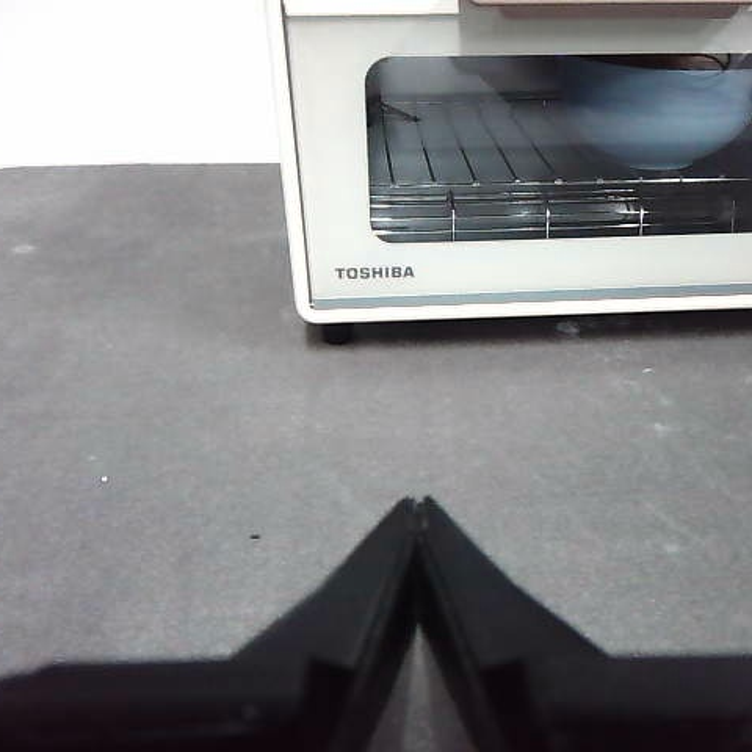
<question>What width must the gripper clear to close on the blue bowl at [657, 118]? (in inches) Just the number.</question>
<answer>1.8</answer>
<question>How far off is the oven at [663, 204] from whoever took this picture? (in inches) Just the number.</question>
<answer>14.5</answer>
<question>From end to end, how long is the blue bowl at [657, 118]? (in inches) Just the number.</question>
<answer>3.6</answer>
